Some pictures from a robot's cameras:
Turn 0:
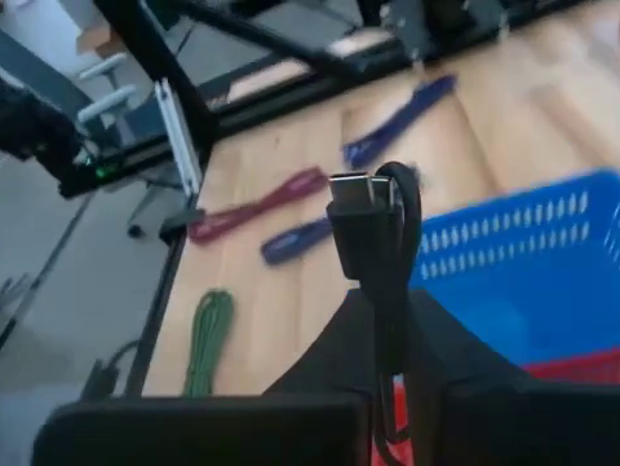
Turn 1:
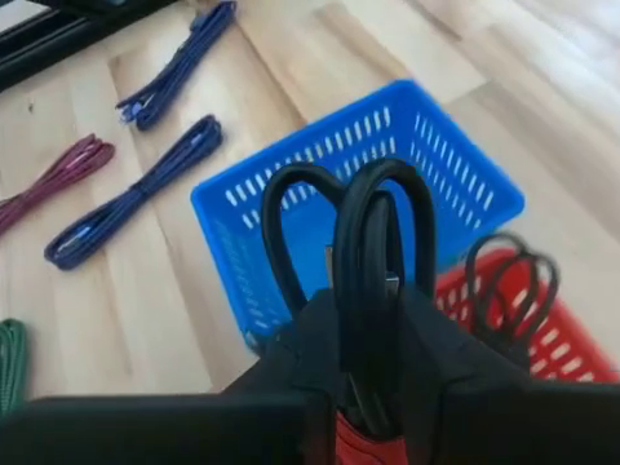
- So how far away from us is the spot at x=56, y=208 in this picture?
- 356 mm
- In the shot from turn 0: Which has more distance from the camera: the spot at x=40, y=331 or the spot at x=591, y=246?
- The spot at x=40, y=331
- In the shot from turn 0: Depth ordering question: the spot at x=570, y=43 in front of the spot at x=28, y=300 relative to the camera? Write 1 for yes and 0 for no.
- 1
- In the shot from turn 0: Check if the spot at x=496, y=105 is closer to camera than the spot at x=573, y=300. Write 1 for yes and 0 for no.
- 0
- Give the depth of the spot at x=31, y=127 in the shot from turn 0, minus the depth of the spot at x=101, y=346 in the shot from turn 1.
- 333 mm
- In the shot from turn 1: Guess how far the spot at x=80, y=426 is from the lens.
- 35 mm
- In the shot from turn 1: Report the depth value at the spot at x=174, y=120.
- 374 mm
